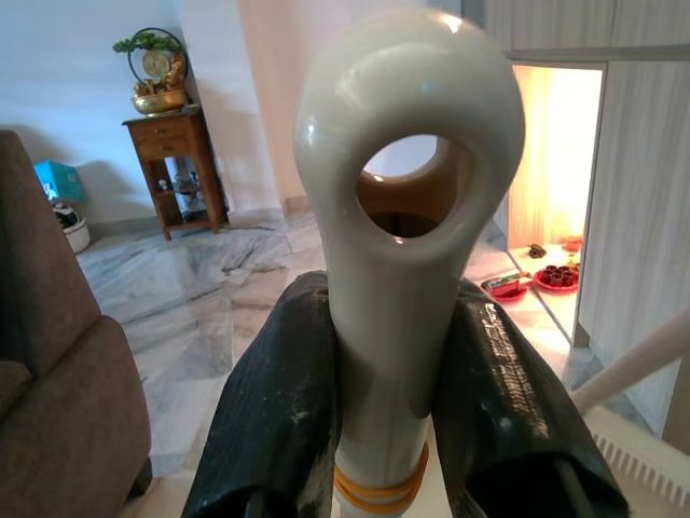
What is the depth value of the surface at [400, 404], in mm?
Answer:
78
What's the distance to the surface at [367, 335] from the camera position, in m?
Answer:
0.069
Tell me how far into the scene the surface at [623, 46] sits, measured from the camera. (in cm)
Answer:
89.0
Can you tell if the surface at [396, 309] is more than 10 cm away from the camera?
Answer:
No.
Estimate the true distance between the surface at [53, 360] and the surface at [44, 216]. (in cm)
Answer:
25.8
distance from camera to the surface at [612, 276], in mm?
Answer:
1011
